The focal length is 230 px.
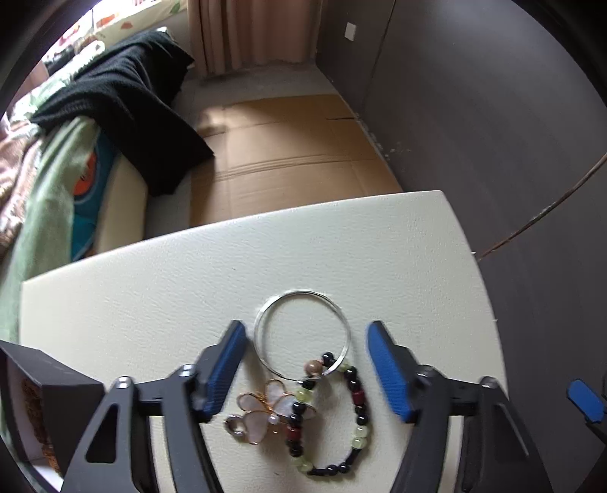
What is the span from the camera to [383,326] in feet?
0.345

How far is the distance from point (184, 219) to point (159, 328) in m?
0.606

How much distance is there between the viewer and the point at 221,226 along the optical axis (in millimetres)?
140

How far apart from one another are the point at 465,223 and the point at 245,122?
0.859 meters

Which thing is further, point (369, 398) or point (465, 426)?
point (369, 398)

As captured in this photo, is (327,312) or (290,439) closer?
(290,439)

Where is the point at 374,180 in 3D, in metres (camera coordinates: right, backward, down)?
(0.230, -0.725, -0.279)

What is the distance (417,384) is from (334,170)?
0.747m

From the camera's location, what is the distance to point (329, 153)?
754mm

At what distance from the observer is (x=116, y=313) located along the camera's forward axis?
0.375 ft

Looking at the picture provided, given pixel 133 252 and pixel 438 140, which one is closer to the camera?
pixel 133 252

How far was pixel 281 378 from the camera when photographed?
113 millimetres

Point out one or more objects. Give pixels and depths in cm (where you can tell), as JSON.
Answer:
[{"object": "butterfly brooch", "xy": [265, 411], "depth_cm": 10.3}, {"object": "black blanket", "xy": [128, 106]}, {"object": "white tabletop", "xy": [151, 288], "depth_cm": 12.3}, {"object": "pink curtain", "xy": [242, 30]}, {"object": "thin silver bangle", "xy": [262, 325]}, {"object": "dark box", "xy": [57, 383]}]

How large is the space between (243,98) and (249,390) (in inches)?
45.78

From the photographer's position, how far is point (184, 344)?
0.114m

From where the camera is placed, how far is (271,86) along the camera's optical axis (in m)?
0.919

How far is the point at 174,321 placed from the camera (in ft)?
0.387

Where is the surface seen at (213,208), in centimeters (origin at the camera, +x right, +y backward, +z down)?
(-27.6, -64.5, -16.6)
